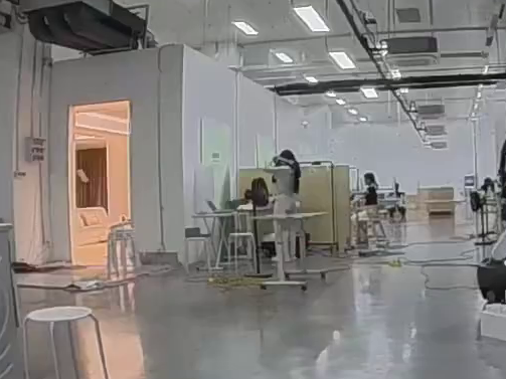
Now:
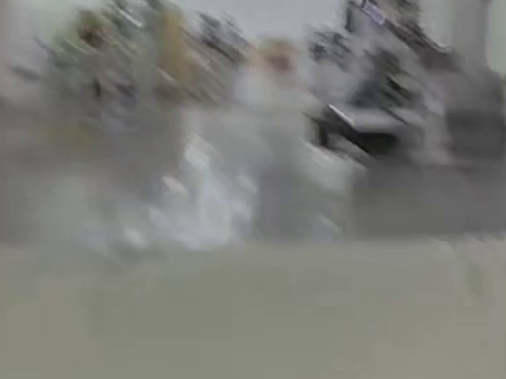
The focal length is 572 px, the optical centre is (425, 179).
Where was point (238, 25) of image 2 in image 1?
[399, 181]
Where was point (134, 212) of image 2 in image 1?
[303, 363]
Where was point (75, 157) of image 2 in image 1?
[246, 311]
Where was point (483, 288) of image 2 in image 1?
out of view
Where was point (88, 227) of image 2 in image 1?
out of view
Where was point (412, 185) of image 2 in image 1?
out of view
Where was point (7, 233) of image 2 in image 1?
out of view
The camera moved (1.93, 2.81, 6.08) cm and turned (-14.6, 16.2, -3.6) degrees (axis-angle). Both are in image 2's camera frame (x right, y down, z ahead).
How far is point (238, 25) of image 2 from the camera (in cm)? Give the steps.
In image 1: (399, 181)
Lens distortion: too large to triangulate
Depth by eye ≈ 683.1 cm
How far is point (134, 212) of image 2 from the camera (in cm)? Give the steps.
In image 1: (303, 363)
Lens distortion: too large to triangulate
Depth by eye ≈ 292.3 cm
